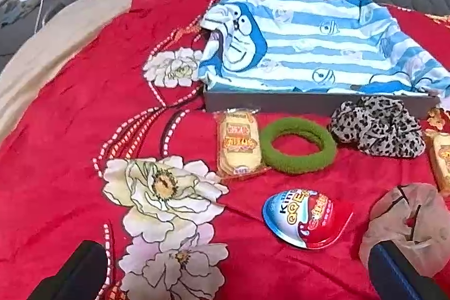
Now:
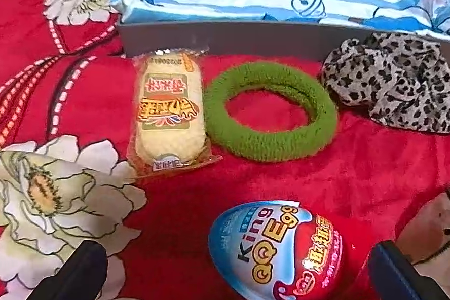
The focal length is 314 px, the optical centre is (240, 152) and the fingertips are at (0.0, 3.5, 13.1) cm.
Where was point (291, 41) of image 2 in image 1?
[311, 104]
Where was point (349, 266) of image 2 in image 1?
[339, 221]
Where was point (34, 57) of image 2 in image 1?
[145, 106]
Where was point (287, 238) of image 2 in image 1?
[304, 201]
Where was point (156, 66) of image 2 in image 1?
[231, 118]
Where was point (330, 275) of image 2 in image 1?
[326, 219]
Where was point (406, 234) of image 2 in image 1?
[373, 209]
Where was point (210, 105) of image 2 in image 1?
[262, 141]
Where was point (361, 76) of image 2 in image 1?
[349, 124]
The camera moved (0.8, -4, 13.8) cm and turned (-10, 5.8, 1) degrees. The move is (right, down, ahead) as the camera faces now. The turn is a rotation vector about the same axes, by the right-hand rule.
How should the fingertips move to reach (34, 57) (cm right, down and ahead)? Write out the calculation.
In image 1: (145, 106)
Lens distortion: too large to triangulate
Depth ≈ 20.2 cm
Right of the camera ≈ -16.4 cm
Down from the camera ≈ -7.6 cm
Offset = (right, down, depth) - fingertips = (-16.4, -7.6, 20.2) - (0.0, 3.5, 13.1) = (-16.4, -11.1, 7.1) cm
Is that point where the fingertips would close? no
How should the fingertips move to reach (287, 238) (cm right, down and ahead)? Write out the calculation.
In image 1: (304, 201)
Lens distortion: small
With the camera's turn undone = (304, 201) rotated by (10, -5.8, -1) degrees = (271, 145)
Shift in y = 145 - 238 = -93 px
Pixels from centre = 145 - 152 = -7 px
Depth = (focal length × move down - pixels from centre × move ahead) / shift = (314 × (-4) - (-7) × 13.8) / (-93) = (-1256 - (-96.6)) / (-93) = -1159.4 / (-93) = 12.5 cm
Right of the camera = (x - centre x) × depth / focal length = (287 - 240) × 12.5 / 314 = 1.9 cm
Down from the camera = (y - centre y) × depth / focal length = (238 - 152) × 12.5 / 314 = 3.4 cm
Offset = (right, down, depth) - fingertips = (1.9, 3.4, 12.5) - (0.0, 3.5, 13.1) = (1.9, -0.1, -0.6) cm
Is that point where the fingertips would close? yes
